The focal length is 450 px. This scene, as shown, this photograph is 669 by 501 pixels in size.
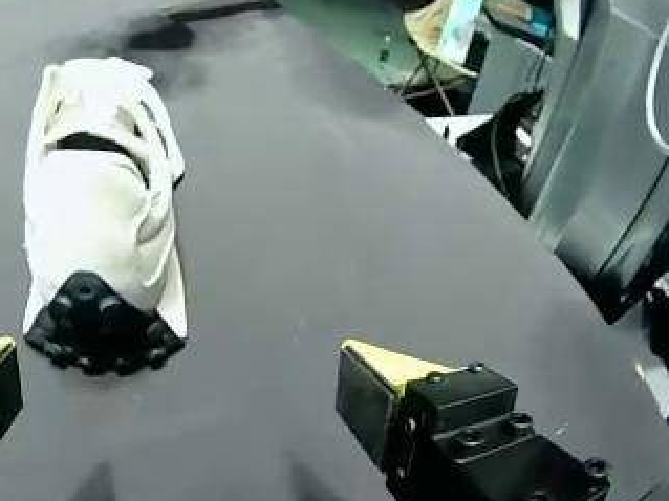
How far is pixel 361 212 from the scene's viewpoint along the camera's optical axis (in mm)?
358

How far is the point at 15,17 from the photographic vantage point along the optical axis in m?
0.532

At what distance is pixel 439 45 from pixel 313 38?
159.5 cm

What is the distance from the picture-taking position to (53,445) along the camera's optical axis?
0.170 meters

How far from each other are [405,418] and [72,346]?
18.1 centimetres

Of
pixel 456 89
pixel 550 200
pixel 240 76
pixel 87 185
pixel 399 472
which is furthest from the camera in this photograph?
pixel 456 89

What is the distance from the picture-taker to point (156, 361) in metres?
0.216

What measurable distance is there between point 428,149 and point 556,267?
0.183 meters

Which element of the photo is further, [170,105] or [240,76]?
[240,76]

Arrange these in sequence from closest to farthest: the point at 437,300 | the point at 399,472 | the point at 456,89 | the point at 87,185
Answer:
the point at 399,472 < the point at 87,185 < the point at 437,300 < the point at 456,89

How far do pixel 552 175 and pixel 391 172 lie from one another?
41.8 cm

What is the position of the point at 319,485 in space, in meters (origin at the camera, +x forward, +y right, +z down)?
(0.200, 0.001, 0.116)

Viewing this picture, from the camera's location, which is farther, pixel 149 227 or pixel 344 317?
pixel 344 317

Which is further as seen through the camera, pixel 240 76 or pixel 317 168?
pixel 240 76

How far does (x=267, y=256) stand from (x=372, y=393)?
0.703ft

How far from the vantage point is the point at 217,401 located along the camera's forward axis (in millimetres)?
217

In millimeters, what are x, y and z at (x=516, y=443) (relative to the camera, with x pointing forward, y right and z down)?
(69, 34, 34)

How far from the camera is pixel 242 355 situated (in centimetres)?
24.1

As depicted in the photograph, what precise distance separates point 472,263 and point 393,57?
2855 millimetres

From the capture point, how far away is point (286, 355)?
9.79 inches

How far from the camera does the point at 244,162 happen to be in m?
0.368

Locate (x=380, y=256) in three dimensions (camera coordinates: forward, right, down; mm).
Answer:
(325, 34, 5)

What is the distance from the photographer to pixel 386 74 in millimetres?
2598
